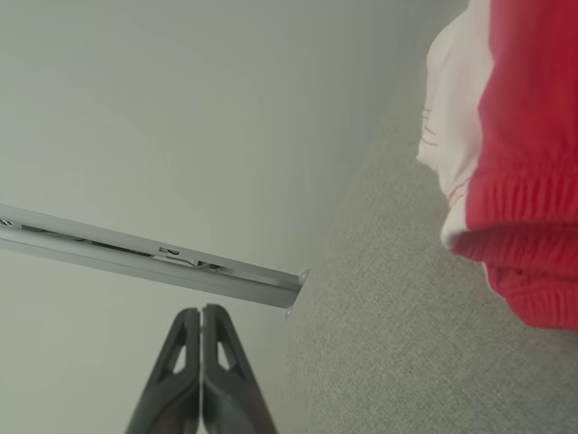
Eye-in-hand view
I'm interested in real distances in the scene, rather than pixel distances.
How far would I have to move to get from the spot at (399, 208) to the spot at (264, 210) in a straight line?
40.4 cm or so.
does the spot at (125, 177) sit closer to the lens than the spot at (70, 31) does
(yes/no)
No
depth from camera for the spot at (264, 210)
The depth is 69.8 cm.
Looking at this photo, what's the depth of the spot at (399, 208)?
The camera is 31.1 cm from the spot at (399, 208).
